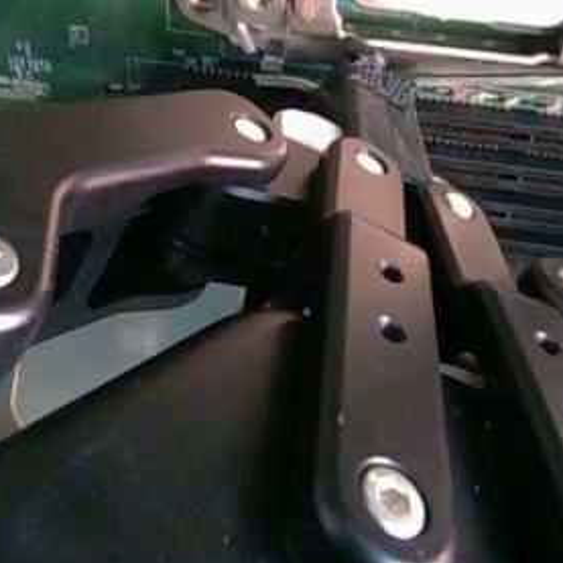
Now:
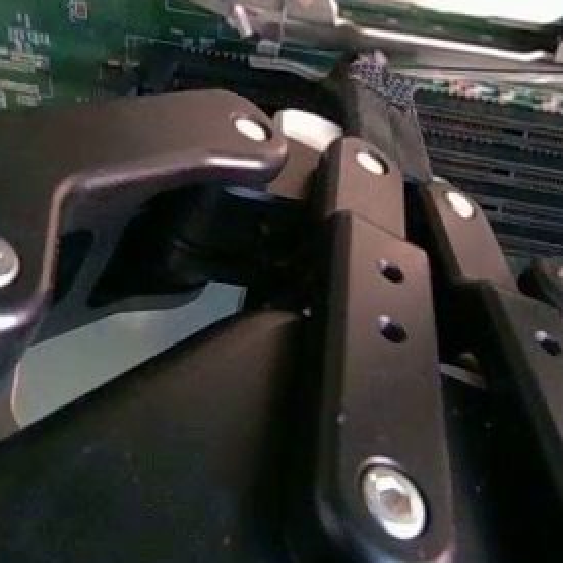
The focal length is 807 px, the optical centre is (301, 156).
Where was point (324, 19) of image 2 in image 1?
[327, 32]
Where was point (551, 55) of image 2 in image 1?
[555, 58]
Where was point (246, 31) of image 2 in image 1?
[250, 48]
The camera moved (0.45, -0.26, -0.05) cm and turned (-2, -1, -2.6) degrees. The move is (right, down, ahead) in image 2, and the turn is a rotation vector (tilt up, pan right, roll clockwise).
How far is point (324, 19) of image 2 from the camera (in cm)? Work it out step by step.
Same point in image 1: (327, 32)
Lens distortion: small
Corrected for the turn = (327, 32) rotated by (2, 1, 2.6) degrees = (348, 5)
Parallax in x = 348 - 324 = 24 px
Pixels from centre = 348 - 301 = 47 px
Depth = (focal length * move right - pixels from centre * move ahead) / parallax = (807 * 0.45 - 47 * (-0.05)) / 24 = (363.15 - (-2.35)) / 24 = 365.5 / 24 = 15.2 cm
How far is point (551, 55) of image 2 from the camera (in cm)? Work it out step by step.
Same point in image 1: (555, 58)
Lens distortion: small
Corrected for the turn = (555, 58) rotated by (2, 1, 2.6) degrees = (577, 41)
Parallax in x = 577 - 551 = 26 px
Pixels from centre = 577 - 301 = 276 px
Depth = (focal length * move right - pixels from centre * move ahead) / parallax = (807 * 0.45 - 276 * (-0.05)) / 26 = (363.15 - (-13.8)) / 26 = 376.95 / 26 = 14.5 cm
